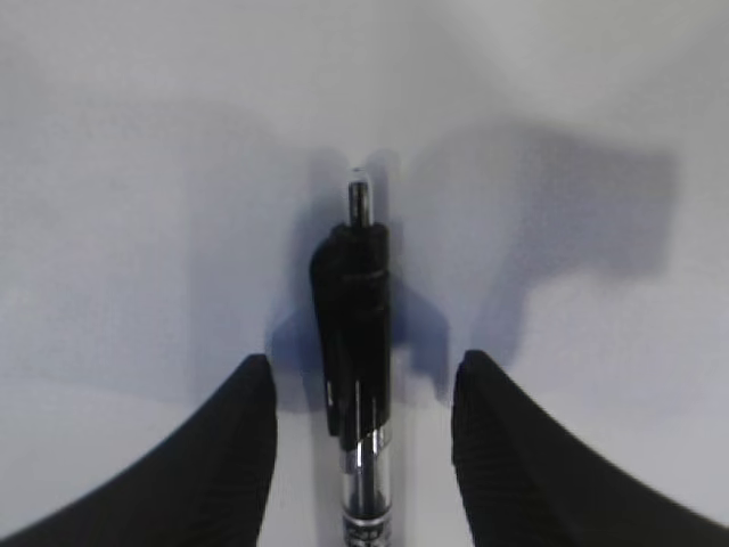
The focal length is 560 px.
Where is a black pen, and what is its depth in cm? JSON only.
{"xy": [350, 276], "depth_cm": 10.7}
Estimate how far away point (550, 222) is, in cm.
11.3
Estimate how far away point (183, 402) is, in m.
0.124
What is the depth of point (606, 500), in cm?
6.7
